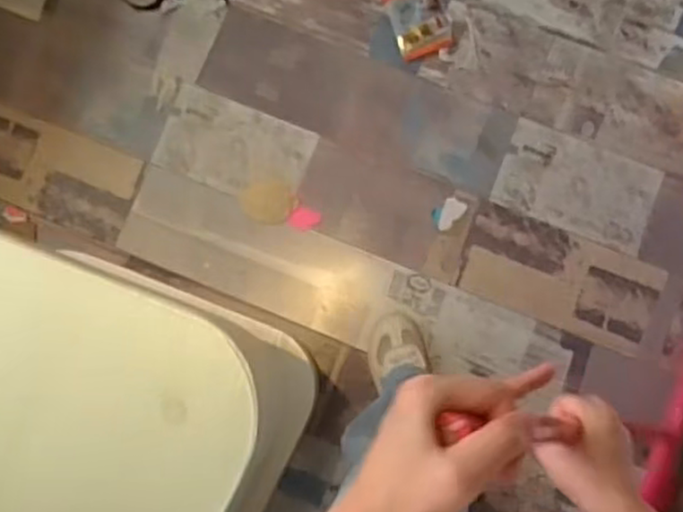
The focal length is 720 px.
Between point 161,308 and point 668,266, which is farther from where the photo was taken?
point 668,266

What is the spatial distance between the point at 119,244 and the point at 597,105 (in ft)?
2.957

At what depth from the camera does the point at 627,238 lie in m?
1.253

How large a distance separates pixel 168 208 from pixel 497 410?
105.7 centimetres

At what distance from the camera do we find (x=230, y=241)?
132.0 centimetres

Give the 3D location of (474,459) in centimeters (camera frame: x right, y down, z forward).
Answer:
(6.3, 9.6, 33.4)

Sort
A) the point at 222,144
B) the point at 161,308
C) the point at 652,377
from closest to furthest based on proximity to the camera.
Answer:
the point at 161,308 → the point at 652,377 → the point at 222,144

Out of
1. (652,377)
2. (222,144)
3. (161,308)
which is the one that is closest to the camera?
(161,308)

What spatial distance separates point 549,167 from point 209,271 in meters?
0.645

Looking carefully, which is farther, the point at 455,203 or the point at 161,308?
the point at 455,203

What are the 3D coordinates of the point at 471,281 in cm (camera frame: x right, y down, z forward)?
(23.3, 4.5, 127.4)

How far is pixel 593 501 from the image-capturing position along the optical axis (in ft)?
1.601

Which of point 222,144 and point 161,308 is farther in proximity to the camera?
point 222,144

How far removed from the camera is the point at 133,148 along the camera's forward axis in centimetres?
133.5

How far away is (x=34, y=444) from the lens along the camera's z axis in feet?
2.679

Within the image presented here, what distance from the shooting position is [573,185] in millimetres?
1263

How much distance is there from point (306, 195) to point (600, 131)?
54.4 cm

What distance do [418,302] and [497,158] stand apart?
0.975 ft

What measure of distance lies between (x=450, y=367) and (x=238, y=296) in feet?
1.323

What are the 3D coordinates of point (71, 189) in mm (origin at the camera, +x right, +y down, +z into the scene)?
(-488, -120, 1332)

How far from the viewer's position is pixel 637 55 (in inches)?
50.18

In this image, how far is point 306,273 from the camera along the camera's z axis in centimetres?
128.7

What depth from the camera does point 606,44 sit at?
1282 millimetres
